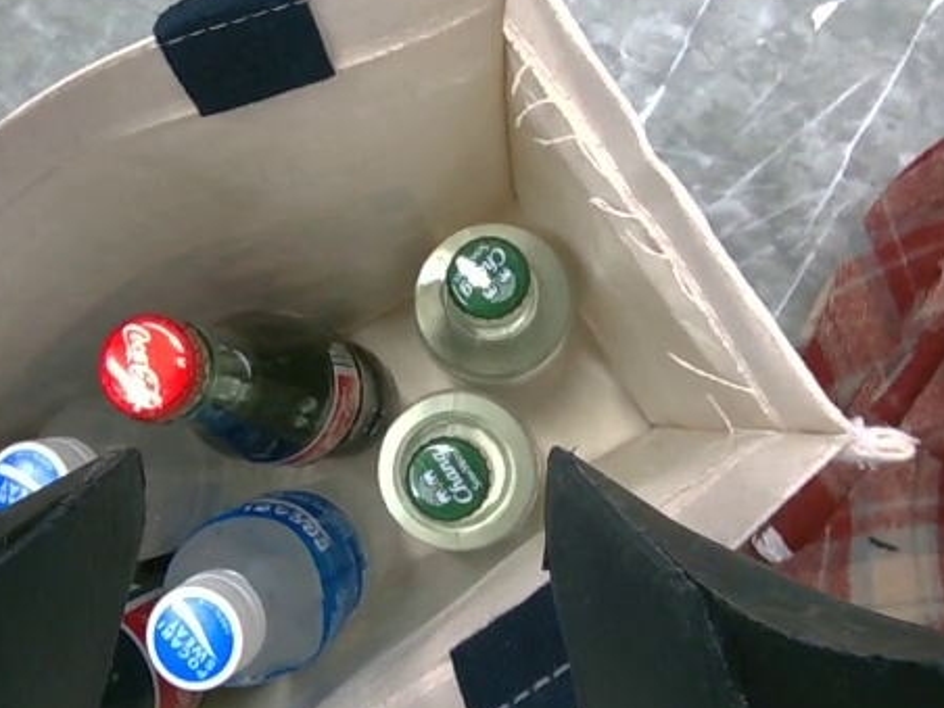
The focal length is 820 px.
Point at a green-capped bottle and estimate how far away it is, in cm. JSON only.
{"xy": [493, 291], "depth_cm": 26.4}
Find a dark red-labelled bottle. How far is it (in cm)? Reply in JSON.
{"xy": [272, 389], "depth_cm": 26.0}
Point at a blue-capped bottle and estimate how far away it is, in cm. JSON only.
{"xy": [266, 583], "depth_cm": 26.0}
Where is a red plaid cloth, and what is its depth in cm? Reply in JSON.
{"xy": [911, 347], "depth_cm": 37.5}
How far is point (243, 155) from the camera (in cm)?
23.7
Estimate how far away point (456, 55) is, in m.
0.213
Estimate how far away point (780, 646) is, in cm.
6.3
